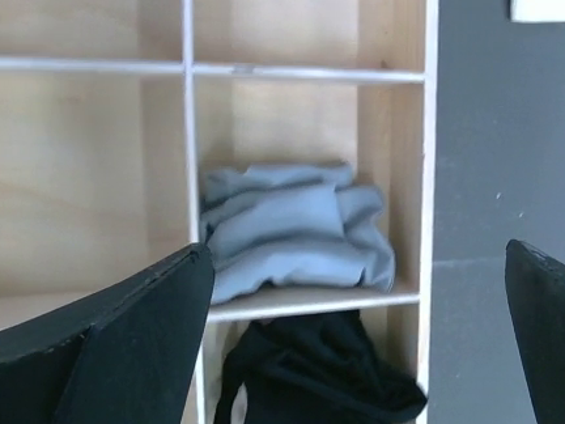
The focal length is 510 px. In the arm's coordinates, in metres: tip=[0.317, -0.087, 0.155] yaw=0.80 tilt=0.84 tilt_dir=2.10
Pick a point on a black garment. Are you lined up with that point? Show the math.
Black garment: at (325, 401)
Spot straight below the gripper: (296, 213)
Gap right in the image ≈ 0.012 m
Gap up in the image ≈ -0.093 m
Image right, in the arm's axes = (cos(yaw), sin(yaw)) = (cos(0.80), sin(0.80)) = (0.697, 0.717)
Image up, in the arm's axes = (-sin(yaw), cos(yaw)) = (-0.717, 0.697)
Move = gap right * image right + gap up * image up = 0.012 * (0.697, 0.717) + (-0.093) * (-0.717, 0.697) = (0.075, -0.056) m
Goal = tip + move = (0.317, -0.087) + (0.075, -0.056) = (0.392, -0.143) m
Distance to move = sqrt(0.075^2 + (-0.056)^2) = 0.094 m
Lined up (within 0.02 m)? 0.094 >= 0.02, so no
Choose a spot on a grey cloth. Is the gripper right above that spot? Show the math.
Grey cloth: at (281, 224)
Spot straight below the gripper: (296, 213)
Gap right in the image ≈ -0.007 m
Gap up in the image ≈ -0.004 m
Image right, in the arm's axes = (cos(yaw), sin(yaw)) = (cos(0.80), sin(0.80)) = (0.697, 0.717)
Image up, in the arm's axes = (-sin(yaw), cos(yaw)) = (-0.717, 0.697)
Move = gap right * image right + gap up * image up = -0.007 * (0.697, 0.717) + (-0.004) * (-0.717, 0.697) = (-0.002, -0.008) m
Goal = tip + move = (0.317, -0.087) + (-0.002, -0.008) = (0.315, -0.095) m
Distance to move = sqrt((-0.002)^2 + (-0.008)^2) = 0.008 m
Lined up (within 0.02 m)? 0.008 < 0.02, so yes
